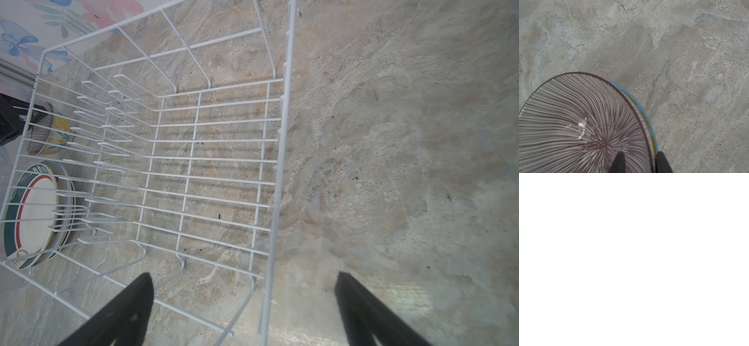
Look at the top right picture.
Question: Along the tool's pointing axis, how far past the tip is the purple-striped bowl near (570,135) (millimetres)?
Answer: 25mm

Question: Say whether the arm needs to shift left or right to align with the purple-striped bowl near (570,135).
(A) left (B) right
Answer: (A) left

